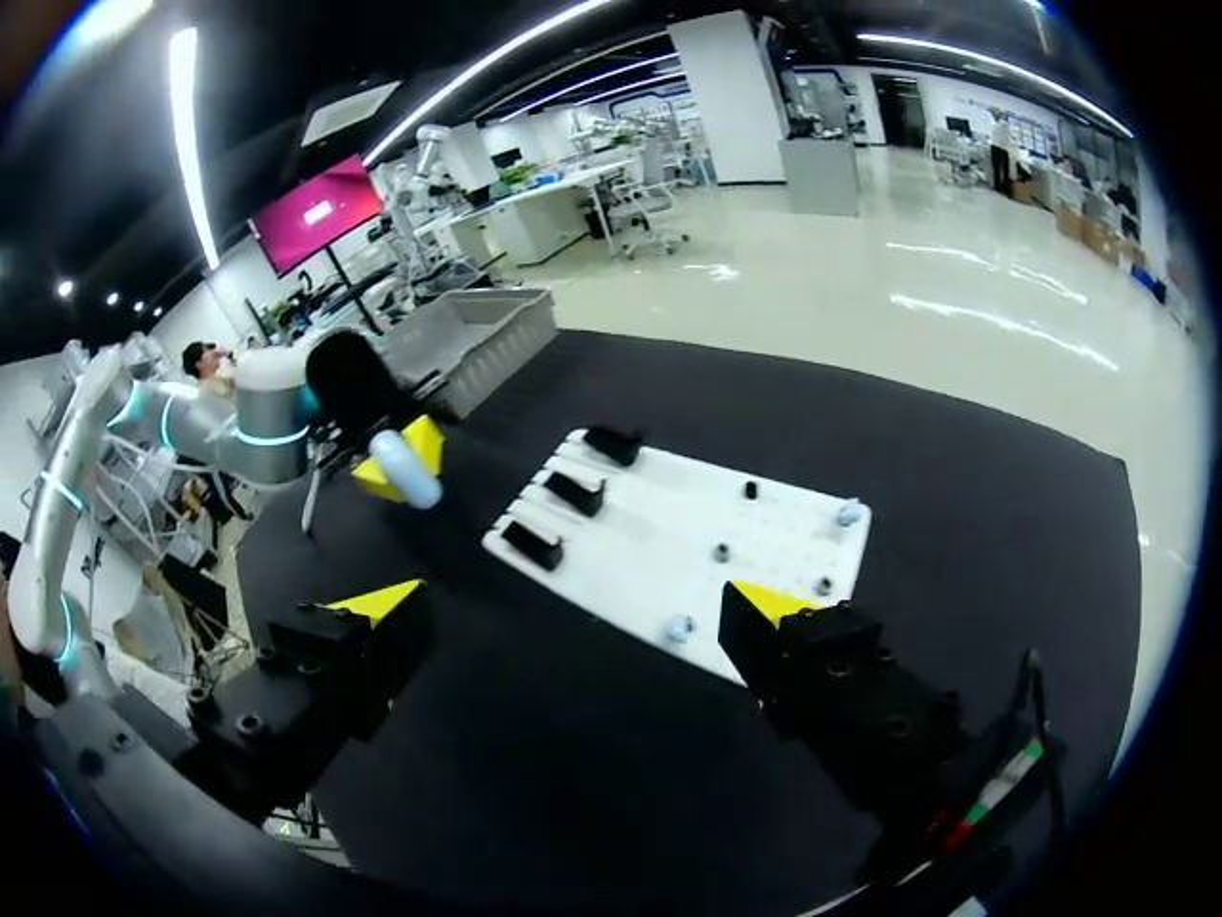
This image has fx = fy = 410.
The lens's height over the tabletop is 27.5 centimetres.
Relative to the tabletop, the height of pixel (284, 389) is 18.8 centimetres.
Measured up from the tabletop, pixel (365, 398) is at 16.1 centimetres.
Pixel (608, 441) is 2.8 centimetres above the tabletop.
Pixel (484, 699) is 0.0 centimetres above the tabletop.
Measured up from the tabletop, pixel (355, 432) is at 14.7 centimetres.
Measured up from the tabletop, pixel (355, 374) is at 18.2 centimetres.
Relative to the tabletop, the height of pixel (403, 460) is 15.8 centimetres.
